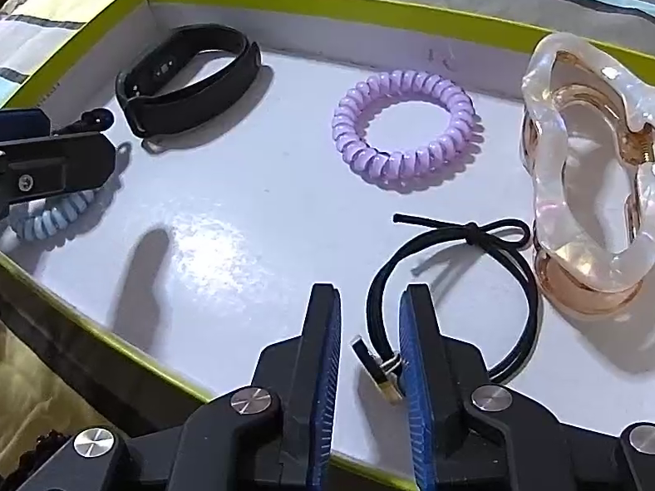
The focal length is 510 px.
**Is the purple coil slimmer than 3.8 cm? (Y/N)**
N

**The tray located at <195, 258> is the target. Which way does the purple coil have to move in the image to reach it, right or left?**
left

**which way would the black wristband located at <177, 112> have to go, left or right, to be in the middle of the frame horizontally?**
right

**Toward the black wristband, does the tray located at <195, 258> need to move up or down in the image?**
up

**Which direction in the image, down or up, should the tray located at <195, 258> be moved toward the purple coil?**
up

